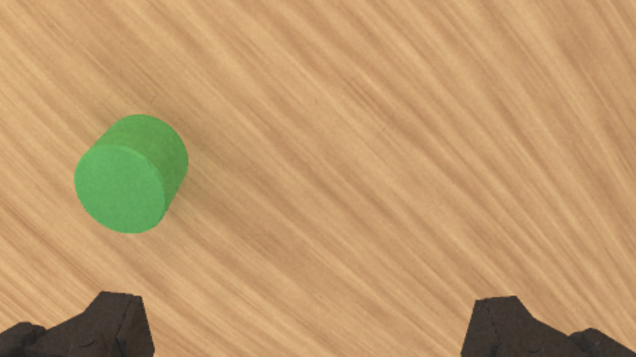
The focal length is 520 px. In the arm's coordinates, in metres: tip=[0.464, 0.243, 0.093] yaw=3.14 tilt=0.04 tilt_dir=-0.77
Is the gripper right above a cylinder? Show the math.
Cylinder: pixel (131, 173)
Spot straight below the gripper: (316, 183)
Gap right in the image ≈ -0.057 m
Gap up in the image ≈ 0.017 m
Image right, in the arm's axes = (cos(yaw), sin(yaw)) = (cos(3.14), sin(3.14)) = (-1.000, 0.002)
Image up, in the arm's axes = (-sin(yaw), cos(yaw)) = (-0.002, -1.000)
Move = gap right × image right + gap up × image up = -0.057 × (-1.000, 0.002) + 0.017 × (-0.002, -1.000) = (0.057, -0.017) m
Target = tip + move = (0.464, 0.243) + (0.057, -0.017) = (0.521, 0.226) m
Distance to move = √(0.057² + (-0.017)²) = 0.059 m
Lined up (within 0.02 m)? 0.059 ≥ 0.02, so no
